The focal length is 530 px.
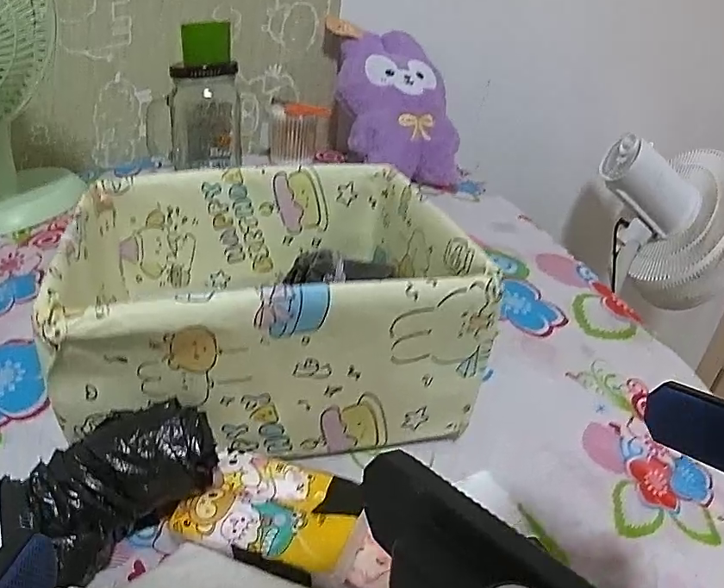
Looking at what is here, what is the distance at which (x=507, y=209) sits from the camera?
59.4 centimetres

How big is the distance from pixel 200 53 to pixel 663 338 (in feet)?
3.95

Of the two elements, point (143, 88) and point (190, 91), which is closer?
point (190, 91)

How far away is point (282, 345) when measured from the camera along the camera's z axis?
0.668ft

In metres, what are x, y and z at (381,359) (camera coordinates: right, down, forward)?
(0.008, 0.027, 0.221)

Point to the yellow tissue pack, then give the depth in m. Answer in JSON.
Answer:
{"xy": [268, 513], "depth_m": 0.189}

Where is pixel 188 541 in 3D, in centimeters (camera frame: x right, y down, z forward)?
(-6.7, 9.7, 18.4)

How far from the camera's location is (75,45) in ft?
1.78

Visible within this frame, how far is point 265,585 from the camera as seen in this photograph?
15.4 centimetres

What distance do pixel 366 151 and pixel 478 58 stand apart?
27.5cm

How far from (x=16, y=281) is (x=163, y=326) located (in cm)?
29.1

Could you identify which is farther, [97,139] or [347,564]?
[97,139]

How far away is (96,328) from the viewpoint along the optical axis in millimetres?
172

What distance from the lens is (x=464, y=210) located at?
1.869 ft

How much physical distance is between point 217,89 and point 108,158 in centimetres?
22.3

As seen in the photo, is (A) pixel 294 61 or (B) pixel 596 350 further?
(A) pixel 294 61

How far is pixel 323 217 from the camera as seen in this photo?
342 mm

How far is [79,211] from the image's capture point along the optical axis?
25.1 cm
